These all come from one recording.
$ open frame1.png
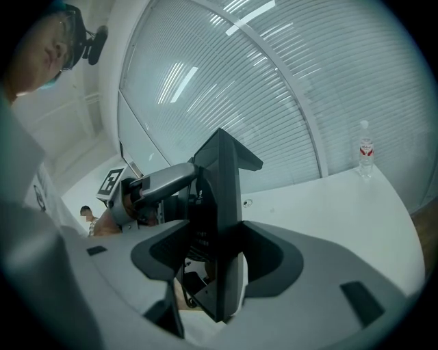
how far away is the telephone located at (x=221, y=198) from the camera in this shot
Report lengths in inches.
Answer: 4.0 inches.
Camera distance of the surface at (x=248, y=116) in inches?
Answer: 17.9 inches.
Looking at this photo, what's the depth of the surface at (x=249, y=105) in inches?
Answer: 16.5 inches.
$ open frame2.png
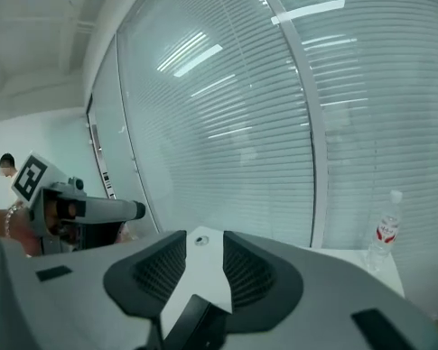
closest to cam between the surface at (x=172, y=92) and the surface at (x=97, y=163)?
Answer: The surface at (x=172, y=92).
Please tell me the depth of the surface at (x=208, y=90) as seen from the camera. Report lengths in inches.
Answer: 18.8 inches.
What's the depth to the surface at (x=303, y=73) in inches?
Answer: 11.1 inches.
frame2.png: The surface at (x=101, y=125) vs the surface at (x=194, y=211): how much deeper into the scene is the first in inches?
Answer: 20.8 inches.
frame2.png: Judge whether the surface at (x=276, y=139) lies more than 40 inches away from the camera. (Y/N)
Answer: N.
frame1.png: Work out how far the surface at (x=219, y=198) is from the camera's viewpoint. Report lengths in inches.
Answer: 4.0 inches.
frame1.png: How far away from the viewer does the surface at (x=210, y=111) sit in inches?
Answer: 20.5 inches.
